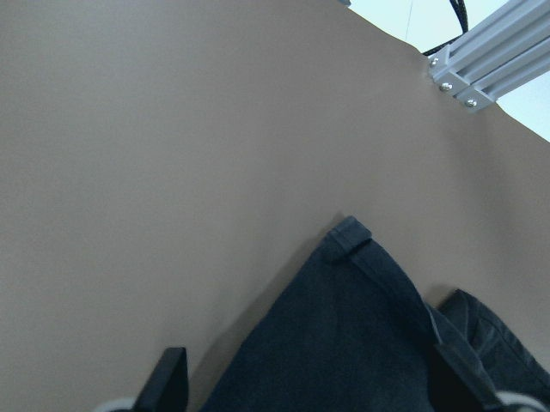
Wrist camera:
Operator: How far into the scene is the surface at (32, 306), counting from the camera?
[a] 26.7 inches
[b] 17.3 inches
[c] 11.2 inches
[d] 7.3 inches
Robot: d
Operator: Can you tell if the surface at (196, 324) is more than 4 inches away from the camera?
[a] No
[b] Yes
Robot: b
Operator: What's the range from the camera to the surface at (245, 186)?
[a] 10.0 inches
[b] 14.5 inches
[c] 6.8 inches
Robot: a
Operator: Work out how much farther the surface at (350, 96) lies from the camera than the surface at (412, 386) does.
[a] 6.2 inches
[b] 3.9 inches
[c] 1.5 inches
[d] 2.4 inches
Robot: d
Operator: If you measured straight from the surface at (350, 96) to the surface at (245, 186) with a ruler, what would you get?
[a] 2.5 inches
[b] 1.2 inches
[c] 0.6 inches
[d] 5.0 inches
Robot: d
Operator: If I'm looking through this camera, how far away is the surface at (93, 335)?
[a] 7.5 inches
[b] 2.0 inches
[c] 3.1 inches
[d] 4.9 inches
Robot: a
